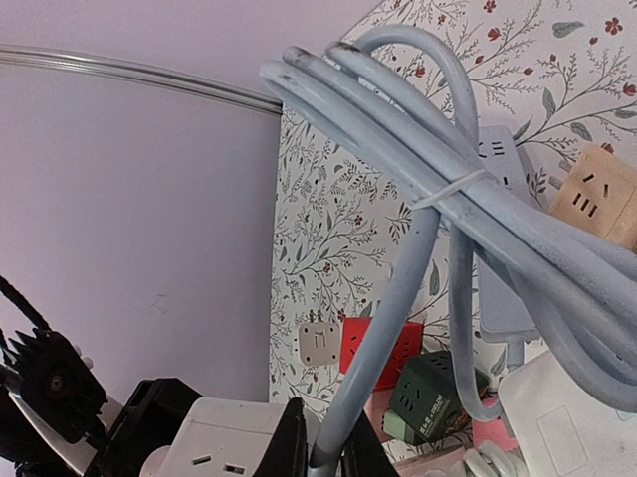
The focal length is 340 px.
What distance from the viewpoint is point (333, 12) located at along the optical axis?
0.467 m

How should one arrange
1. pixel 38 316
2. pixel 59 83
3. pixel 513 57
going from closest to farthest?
pixel 38 316 → pixel 513 57 → pixel 59 83

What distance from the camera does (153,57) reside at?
0.559 metres

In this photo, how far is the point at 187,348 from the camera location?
1.931ft

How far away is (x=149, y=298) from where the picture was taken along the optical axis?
567mm

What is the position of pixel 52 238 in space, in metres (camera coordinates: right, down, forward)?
(-0.481, 0.004, 0.480)

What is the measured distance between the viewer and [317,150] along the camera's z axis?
55.2 centimetres

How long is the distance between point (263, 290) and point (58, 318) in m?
0.414

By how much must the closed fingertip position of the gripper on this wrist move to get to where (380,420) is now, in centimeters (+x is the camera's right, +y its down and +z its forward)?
(5.7, 12.4, 19.7)

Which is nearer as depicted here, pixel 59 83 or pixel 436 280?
pixel 436 280

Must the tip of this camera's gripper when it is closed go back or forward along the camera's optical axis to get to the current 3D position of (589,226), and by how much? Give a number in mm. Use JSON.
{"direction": "forward", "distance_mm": 57}

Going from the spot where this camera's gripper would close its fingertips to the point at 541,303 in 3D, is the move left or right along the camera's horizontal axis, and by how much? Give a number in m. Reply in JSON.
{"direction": "right", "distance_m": 0.053}

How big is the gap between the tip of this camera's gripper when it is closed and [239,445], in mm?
35

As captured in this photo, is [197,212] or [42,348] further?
[197,212]

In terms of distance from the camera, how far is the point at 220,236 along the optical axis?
25.87 inches

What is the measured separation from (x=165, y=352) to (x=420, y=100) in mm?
630

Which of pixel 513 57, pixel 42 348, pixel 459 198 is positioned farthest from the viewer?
pixel 513 57

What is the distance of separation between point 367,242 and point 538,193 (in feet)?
0.719

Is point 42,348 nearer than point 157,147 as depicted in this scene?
Yes

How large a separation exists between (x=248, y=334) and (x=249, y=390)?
11.8 centimetres

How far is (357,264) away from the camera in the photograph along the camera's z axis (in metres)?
0.424

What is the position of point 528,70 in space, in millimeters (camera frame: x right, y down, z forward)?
(186, -149, 239)

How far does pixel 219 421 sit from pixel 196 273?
21.58 inches

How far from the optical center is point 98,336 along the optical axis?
504mm

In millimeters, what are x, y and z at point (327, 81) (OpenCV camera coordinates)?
(2, -43, 87)

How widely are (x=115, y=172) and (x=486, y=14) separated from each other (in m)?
0.640

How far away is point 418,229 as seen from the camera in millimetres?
79
